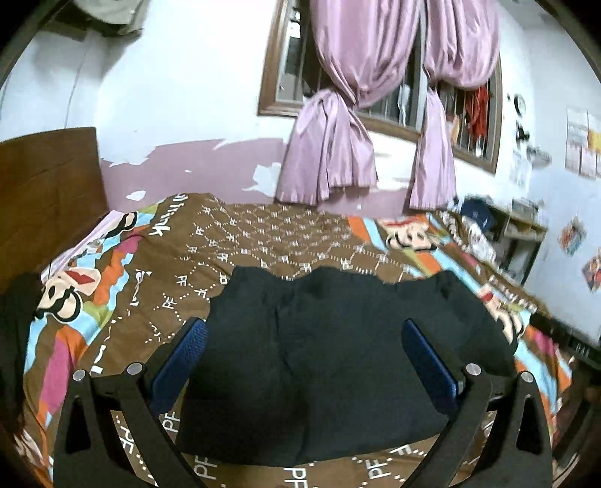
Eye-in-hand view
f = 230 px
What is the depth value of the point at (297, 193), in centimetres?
Maybe 106.8 cm.
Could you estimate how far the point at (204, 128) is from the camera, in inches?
Close to 35.1 in.
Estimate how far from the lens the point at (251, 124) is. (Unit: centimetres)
Depth: 93.1 cm.
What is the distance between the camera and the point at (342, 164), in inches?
The camera is 39.5 in from the point at (342, 164).
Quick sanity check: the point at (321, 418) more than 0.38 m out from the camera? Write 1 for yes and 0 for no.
0
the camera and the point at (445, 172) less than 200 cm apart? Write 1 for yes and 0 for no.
1
